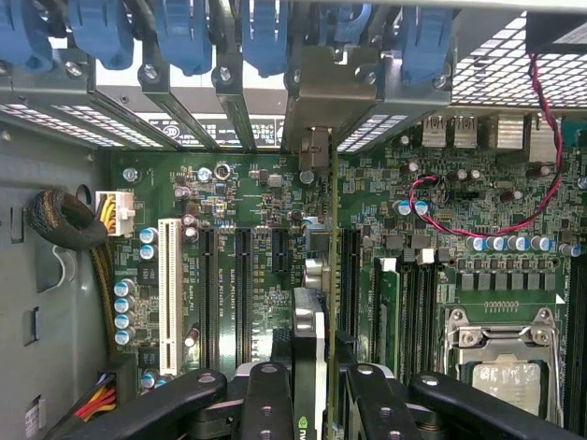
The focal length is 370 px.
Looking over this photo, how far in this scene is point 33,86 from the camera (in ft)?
0.330

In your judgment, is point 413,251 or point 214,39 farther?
point 413,251

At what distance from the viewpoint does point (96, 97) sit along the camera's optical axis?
0.353 ft

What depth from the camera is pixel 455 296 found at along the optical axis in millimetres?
221

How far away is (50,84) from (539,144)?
0.217m

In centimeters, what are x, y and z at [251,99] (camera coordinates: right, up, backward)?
(-1.3, 3.9, -11.8)

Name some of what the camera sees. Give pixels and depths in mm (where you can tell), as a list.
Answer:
- motherboard (443,212): 219 mm
- gpu (307,325)

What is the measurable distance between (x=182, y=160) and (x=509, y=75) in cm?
16.4

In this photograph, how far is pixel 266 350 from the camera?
0.710 feet

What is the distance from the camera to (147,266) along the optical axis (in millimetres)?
209

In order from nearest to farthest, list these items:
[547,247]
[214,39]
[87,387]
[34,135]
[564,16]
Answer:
[564,16]
[214,39]
[34,135]
[87,387]
[547,247]

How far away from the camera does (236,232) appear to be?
0.213 m

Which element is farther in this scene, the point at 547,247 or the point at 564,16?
the point at 547,247

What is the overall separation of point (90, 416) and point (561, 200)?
28.7 cm

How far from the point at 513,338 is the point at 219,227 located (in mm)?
190

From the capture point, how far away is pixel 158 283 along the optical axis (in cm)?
21.0

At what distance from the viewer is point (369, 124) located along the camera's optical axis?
13.5cm

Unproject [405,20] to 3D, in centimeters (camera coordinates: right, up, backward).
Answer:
(2.8, 5.1, -9.3)
